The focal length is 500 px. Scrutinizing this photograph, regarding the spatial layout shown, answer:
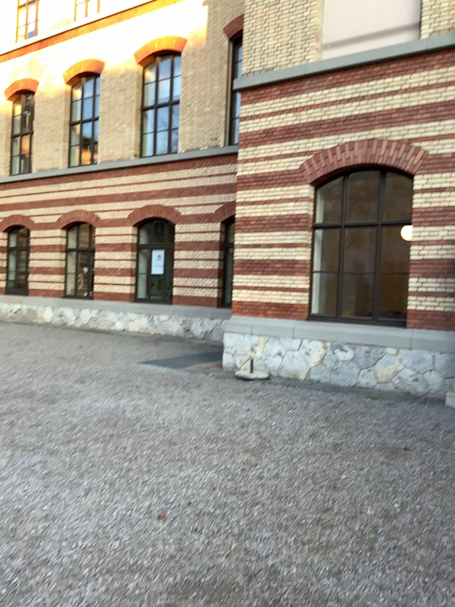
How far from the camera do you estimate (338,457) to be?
443 centimetres

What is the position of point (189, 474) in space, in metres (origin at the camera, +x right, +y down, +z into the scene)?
(-0.30, 1.43, 4.07)

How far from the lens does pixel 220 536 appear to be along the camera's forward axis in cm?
317

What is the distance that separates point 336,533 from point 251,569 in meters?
0.69

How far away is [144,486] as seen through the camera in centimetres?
383

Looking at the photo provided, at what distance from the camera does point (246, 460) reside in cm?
436

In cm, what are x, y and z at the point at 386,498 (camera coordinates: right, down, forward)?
(119, 150, 376)

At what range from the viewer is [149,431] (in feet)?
15.8

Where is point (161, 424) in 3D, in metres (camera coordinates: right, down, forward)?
(-0.65, 1.26, 4.97)

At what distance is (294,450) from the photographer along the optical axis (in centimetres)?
456

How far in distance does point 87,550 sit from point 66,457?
4.41 ft

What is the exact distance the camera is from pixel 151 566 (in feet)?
9.29

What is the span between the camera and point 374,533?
10.6 ft

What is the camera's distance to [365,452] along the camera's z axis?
452 cm
